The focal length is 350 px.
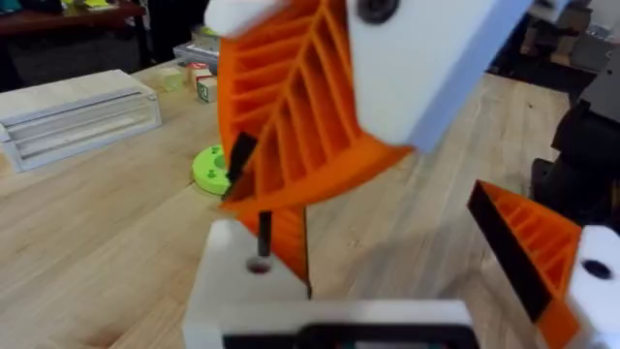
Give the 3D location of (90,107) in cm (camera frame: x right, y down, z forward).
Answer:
(-28.8, -9.4, 46.9)

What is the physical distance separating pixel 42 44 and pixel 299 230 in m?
3.812

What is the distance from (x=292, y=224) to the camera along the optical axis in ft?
0.443

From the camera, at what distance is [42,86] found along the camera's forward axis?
0.478 meters

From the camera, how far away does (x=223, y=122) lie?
0.149 m

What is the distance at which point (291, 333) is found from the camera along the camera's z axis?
0.314 ft

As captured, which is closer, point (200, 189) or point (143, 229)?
point (143, 229)

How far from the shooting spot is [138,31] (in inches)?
103.42

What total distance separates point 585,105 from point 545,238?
31.9 cm

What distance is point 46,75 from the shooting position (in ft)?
8.401

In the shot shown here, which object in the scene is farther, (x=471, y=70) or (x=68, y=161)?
(x=68, y=161)

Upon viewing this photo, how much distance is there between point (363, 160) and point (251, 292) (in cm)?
4.9

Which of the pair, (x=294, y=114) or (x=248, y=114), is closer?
(x=294, y=114)

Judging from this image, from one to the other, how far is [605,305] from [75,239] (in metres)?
0.399

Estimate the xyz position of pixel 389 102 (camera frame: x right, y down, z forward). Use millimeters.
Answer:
(22, -20, 94)

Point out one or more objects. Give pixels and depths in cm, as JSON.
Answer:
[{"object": "pale box", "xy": [78, 111], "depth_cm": 45.9}, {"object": "white holder", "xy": [243, 285], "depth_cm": 9.9}]

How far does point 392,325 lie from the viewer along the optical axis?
0.079 metres

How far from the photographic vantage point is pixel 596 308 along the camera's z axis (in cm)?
12.0
